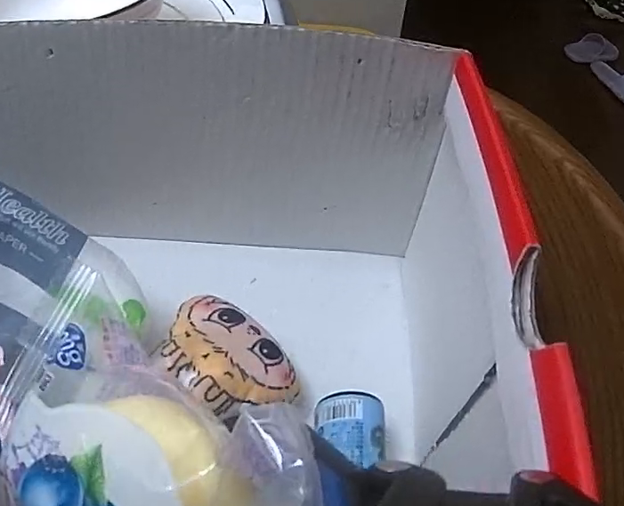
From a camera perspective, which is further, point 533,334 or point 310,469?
point 533,334

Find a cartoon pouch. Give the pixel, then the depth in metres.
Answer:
(233, 364), 0.215 metres

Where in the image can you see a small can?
(349,426)

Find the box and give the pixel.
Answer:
(122, 119)

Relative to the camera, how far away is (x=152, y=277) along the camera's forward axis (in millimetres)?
269

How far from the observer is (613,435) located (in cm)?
25.2

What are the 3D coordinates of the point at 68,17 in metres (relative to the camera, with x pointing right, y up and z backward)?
(-0.114, 0.117, -0.293)

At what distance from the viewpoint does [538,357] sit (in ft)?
0.48

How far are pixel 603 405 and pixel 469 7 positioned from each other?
6.634 feet

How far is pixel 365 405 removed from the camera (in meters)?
0.22

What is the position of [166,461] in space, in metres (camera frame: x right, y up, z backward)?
(-0.025, -0.037, -0.110)

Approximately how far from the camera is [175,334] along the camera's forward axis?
0.22 m

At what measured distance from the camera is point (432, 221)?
250 millimetres

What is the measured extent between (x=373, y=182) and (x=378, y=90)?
0.141 ft

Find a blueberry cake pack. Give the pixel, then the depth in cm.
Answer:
(149, 501), 10.6 cm

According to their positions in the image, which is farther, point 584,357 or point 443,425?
point 584,357

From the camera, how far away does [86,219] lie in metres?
0.27

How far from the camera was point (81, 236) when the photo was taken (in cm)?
20.6

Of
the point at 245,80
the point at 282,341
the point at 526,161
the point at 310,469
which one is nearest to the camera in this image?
the point at 310,469

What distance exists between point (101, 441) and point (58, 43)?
0.493 ft

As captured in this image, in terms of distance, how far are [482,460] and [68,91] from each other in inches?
7.15
